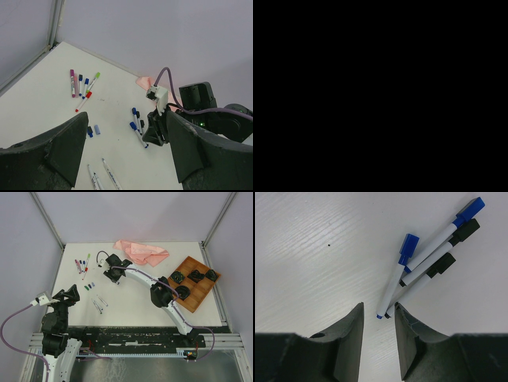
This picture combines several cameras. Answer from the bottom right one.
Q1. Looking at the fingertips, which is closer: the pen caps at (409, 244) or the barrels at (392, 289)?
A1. The barrels.

